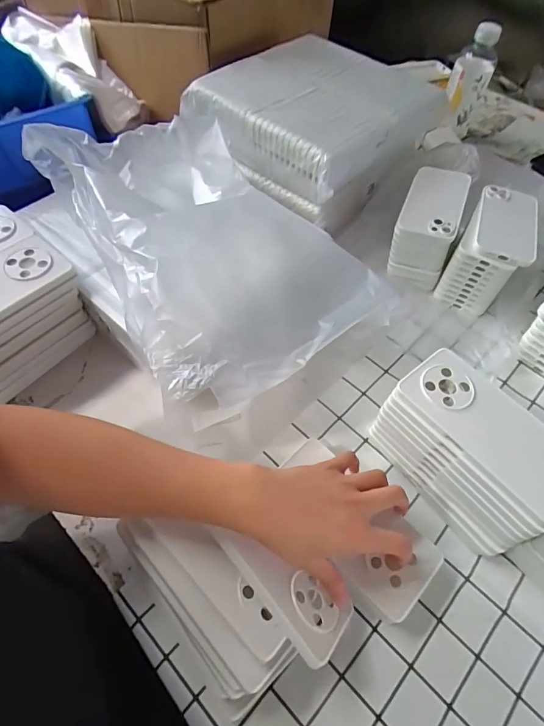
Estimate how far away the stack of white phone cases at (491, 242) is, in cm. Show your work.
Endpoints: (524, 193), (466, 313)
Actual size ≈ 18.6 cm
Apparent size = √((524 - 466)² + (313 - 193)²) = 133 px
Focal length ≈ 410 px
Distance from the camera = focal length × actual size / apparent size = 410 × 18.6 / 133 = 57.3 cm
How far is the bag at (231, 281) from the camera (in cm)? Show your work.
Endpoints: (58, 126), (225, 408)
Actual size ≈ 37.5 cm
Apparent size = √((225 - 58)² + (408 - 126)²) = 328 px
Distance from the camera = focal length × actual size / apparent size = 410 × 37.5 / 328 = 46.9 cm
